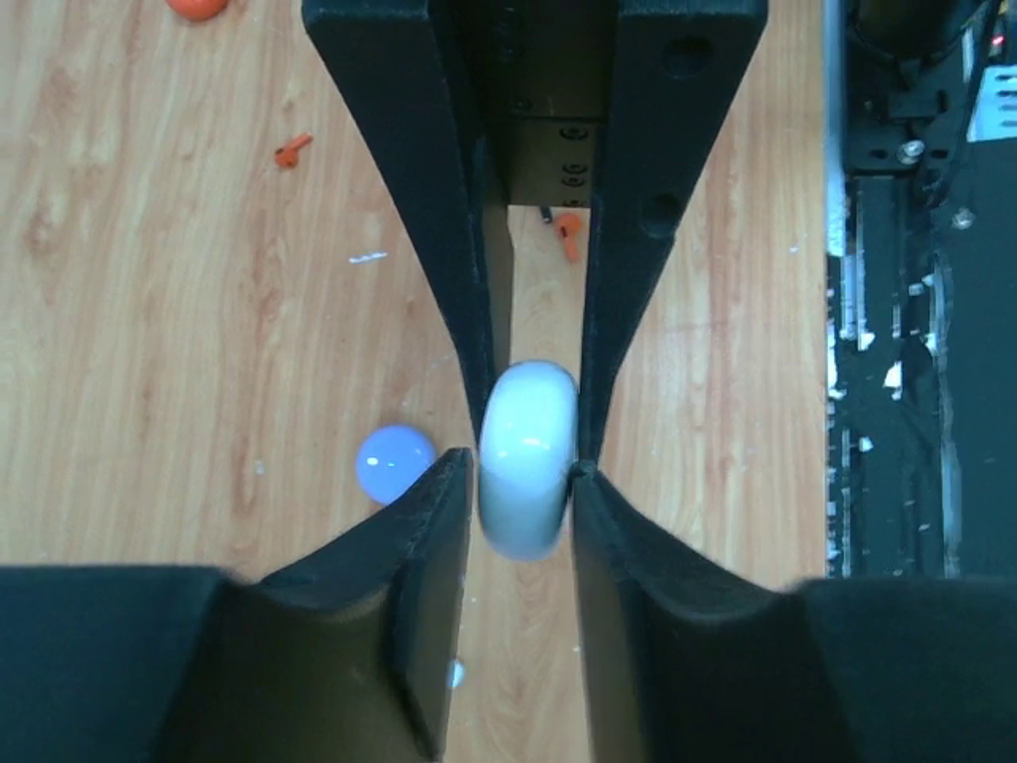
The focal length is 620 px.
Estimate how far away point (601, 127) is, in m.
0.140
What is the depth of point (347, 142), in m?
0.437
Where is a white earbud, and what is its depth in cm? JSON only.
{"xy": [528, 433], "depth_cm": 13.3}
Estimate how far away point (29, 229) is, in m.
0.459
